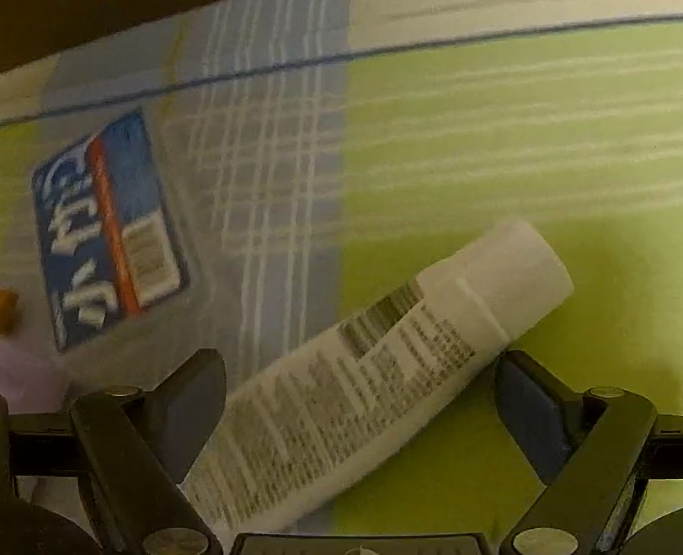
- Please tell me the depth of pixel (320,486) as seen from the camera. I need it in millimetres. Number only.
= 138
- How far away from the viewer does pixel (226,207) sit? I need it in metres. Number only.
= 0.212
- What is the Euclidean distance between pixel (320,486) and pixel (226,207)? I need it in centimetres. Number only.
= 10.8
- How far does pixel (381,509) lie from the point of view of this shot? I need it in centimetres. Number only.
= 16.0
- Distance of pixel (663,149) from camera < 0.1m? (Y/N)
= N
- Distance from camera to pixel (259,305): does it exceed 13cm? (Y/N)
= Y
